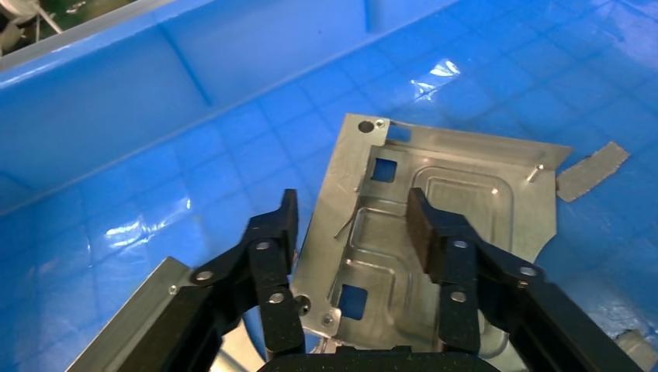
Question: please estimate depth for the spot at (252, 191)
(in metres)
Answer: 0.247 metres

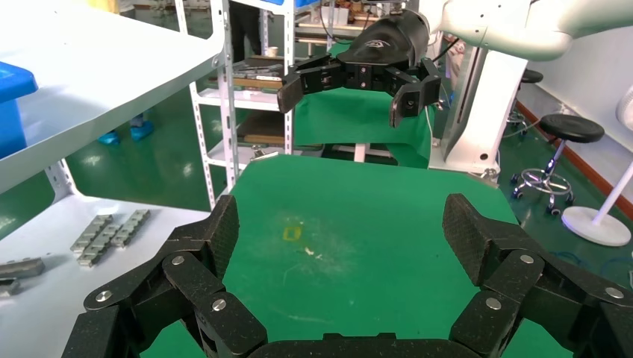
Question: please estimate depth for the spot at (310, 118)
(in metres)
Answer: 1.382 metres

